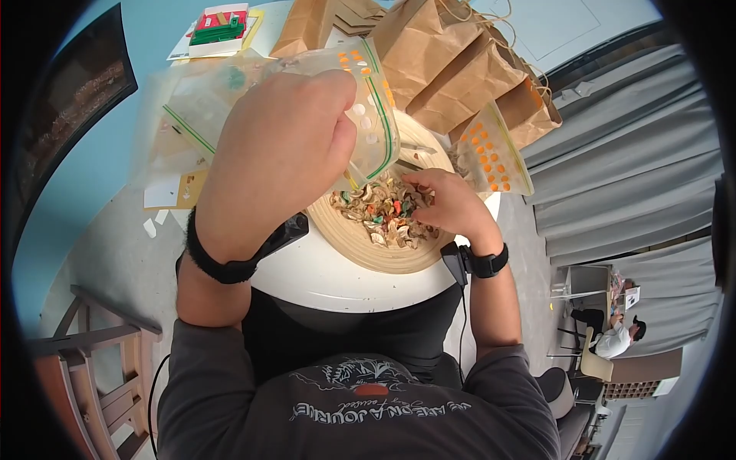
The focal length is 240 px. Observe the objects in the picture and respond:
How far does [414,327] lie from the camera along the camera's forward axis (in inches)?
19.95

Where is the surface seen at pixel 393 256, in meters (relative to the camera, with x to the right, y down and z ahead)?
(0.035, 0.034, 0.347)

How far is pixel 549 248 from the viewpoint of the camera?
1925mm

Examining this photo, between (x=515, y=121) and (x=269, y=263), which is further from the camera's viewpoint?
(x=515, y=121)

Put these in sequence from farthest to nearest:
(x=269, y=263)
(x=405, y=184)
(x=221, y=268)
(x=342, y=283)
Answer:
(x=405, y=184) > (x=342, y=283) > (x=269, y=263) > (x=221, y=268)

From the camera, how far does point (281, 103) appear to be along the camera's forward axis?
0.327ft

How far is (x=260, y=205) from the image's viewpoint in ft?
0.385

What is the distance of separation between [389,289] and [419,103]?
37.0cm

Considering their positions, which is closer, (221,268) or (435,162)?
(221,268)

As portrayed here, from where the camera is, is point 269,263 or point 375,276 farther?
point 375,276

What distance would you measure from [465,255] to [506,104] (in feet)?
1.026

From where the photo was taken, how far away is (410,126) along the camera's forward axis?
41.2cm

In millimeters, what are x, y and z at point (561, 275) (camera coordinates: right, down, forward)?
(2147, 478, 1972)

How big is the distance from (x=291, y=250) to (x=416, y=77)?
36.4 centimetres

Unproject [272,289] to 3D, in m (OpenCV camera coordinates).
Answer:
(-0.132, 0.076, 0.292)

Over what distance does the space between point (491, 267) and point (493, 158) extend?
0.207m

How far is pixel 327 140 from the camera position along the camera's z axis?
122 millimetres

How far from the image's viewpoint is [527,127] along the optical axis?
1.168 feet

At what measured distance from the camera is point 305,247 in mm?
323

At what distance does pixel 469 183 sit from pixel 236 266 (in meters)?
0.419

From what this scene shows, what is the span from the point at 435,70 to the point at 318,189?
364 millimetres

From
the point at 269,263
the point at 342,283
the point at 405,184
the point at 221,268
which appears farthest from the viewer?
the point at 405,184

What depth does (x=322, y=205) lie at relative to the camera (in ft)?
1.022
